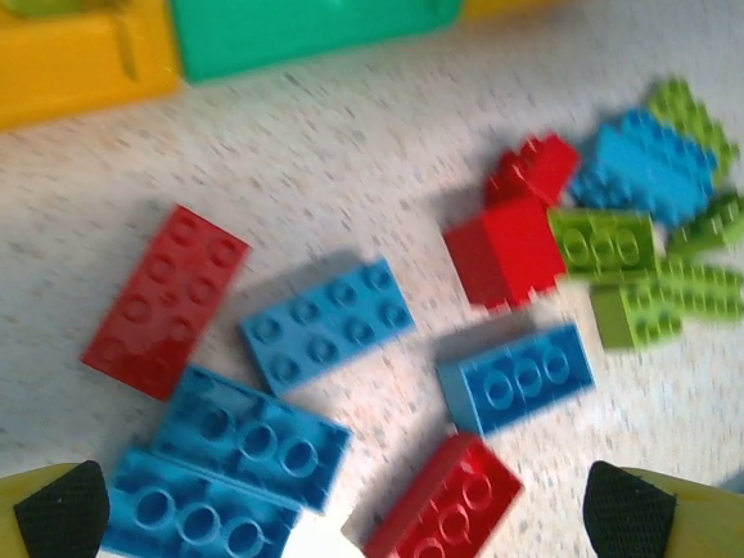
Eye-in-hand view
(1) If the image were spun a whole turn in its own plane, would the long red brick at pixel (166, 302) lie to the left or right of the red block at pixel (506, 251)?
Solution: Left.
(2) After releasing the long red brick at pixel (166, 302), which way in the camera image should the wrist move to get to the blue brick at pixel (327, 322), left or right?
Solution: Right.
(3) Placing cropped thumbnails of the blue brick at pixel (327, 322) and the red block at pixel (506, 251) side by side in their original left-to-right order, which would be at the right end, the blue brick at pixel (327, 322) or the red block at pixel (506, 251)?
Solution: The red block.
